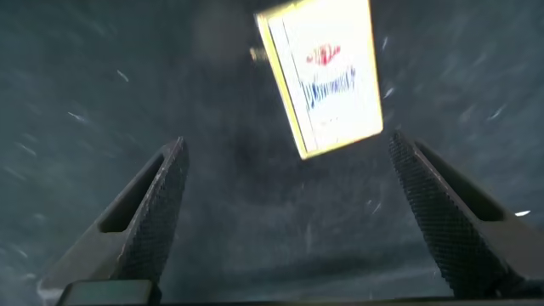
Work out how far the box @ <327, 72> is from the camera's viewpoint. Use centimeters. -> 16.6
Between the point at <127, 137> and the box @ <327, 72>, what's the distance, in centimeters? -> 13.9
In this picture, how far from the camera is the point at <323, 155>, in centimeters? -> 21.6
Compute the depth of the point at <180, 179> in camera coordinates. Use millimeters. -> 110
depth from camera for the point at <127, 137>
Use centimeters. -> 18.6
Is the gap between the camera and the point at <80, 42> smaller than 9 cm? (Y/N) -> N.
